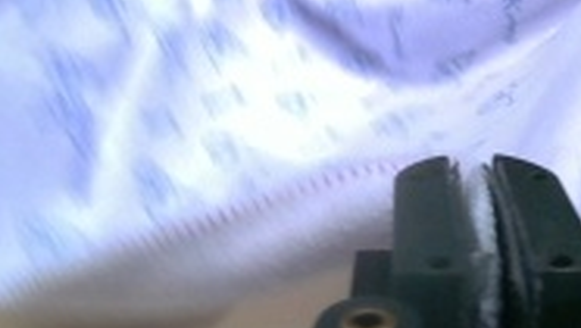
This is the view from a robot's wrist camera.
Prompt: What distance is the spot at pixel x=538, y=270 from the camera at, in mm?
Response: Roughly 73mm.

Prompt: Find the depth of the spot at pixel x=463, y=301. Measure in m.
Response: Roughly 0.08m.

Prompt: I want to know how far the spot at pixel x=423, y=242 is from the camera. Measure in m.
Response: Roughly 0.08m.

